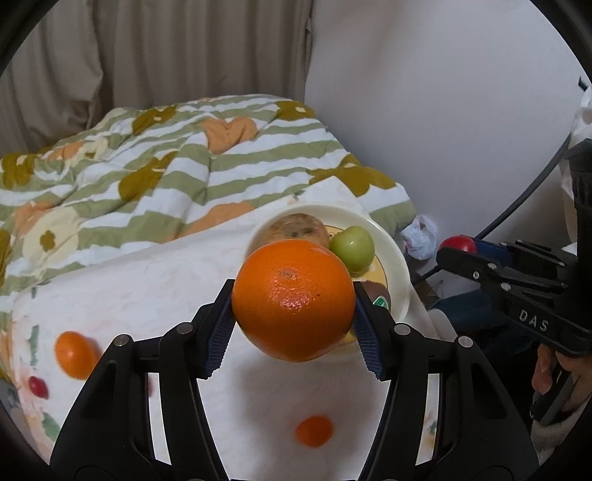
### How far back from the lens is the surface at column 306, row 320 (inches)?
~3.1 in

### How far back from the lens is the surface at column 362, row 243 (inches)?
~9.7 in

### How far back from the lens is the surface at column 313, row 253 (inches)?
~3.8 in

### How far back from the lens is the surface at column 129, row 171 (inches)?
~22.5 in

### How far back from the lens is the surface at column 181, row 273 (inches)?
~9.8 in

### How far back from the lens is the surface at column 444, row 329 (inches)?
~8.3 in

